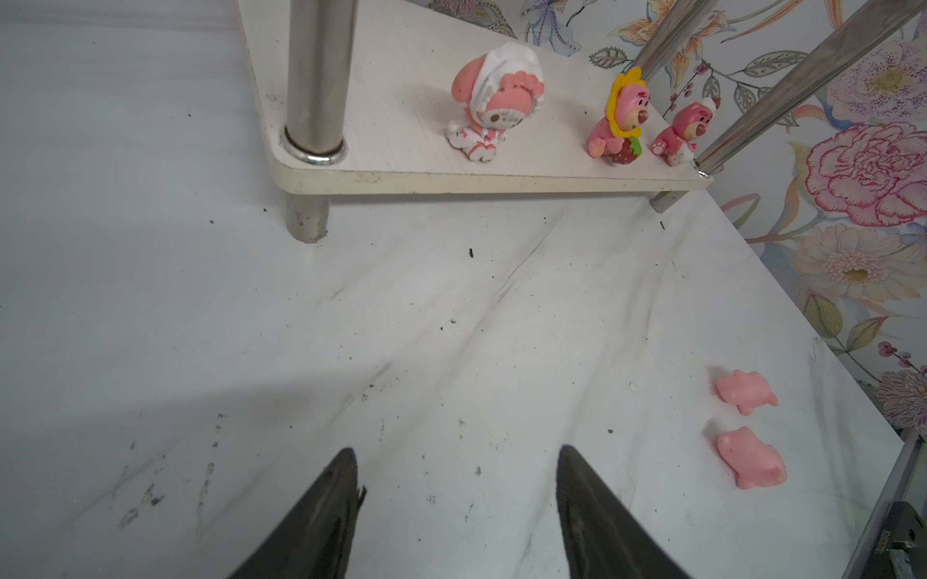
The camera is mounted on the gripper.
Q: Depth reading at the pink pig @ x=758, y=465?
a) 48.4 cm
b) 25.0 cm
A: b)
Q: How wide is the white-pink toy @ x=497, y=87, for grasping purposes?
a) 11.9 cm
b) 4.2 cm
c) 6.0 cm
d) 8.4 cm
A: b)
